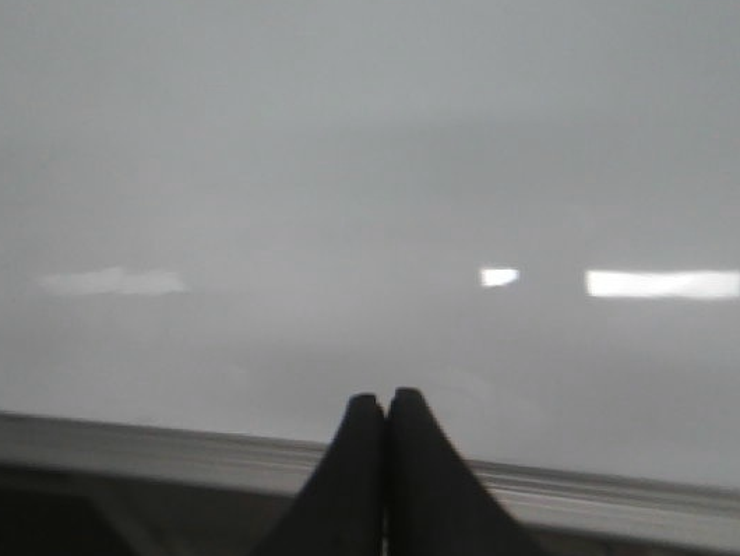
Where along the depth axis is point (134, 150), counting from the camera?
0.250 meters
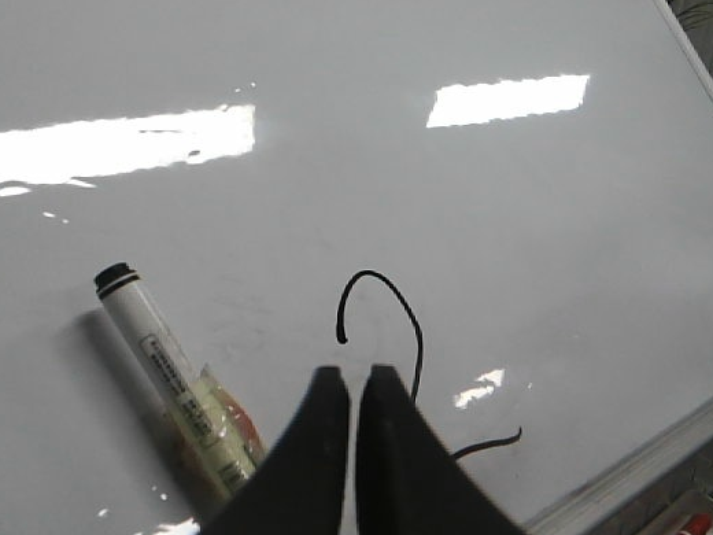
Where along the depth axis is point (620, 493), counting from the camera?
0.367 meters
